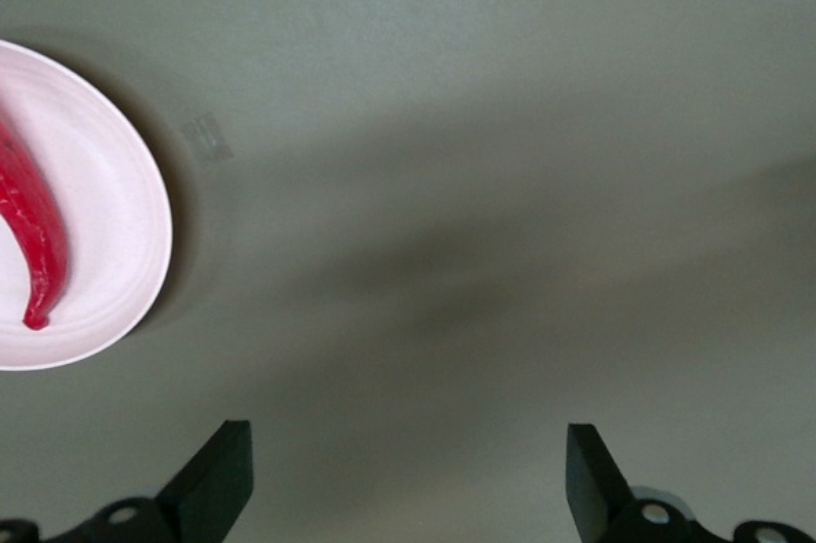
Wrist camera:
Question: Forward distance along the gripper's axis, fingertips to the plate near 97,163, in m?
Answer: 0.163 m

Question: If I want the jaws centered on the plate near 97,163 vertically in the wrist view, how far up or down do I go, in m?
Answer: 0.090 m up

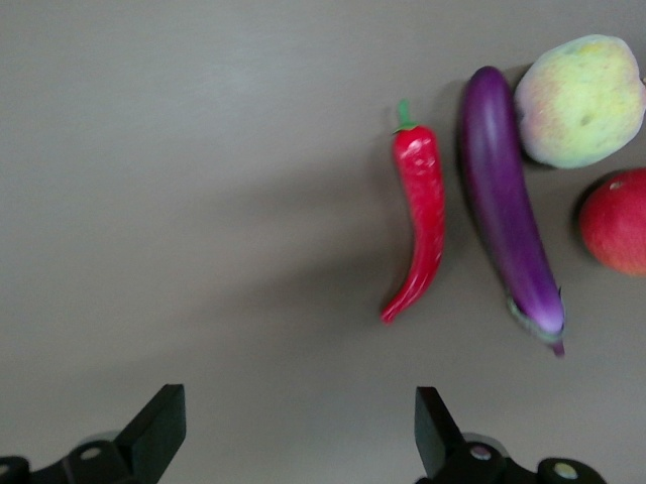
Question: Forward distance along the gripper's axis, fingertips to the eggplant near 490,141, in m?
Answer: 0.114 m

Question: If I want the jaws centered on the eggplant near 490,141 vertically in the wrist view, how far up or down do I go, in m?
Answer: 0.125 m up

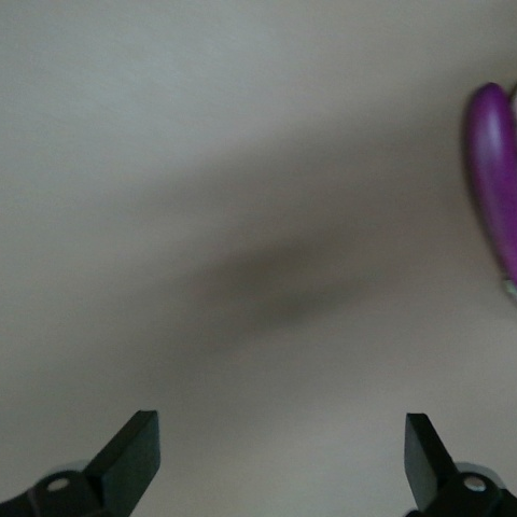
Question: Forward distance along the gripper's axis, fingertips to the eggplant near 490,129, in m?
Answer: 0.182 m

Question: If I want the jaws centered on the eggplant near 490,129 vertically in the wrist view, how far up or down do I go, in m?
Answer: 0.154 m up

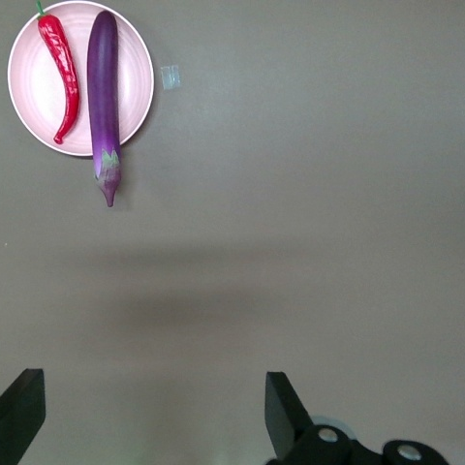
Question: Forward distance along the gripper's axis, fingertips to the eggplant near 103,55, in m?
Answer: 0.337 m

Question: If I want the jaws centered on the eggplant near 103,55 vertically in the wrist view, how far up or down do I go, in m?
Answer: 0.265 m up

